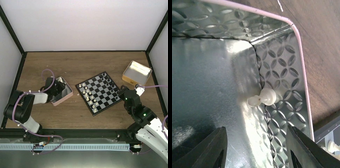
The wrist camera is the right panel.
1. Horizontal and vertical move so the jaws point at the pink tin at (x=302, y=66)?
Right by 1.2 in and up by 1.7 in
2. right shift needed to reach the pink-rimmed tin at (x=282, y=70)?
Yes
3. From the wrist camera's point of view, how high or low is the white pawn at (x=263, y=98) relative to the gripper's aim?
Up by 0.5 in
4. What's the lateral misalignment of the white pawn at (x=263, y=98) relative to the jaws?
Right by 0.2 in
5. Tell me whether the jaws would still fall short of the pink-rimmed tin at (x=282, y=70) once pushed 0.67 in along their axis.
Yes
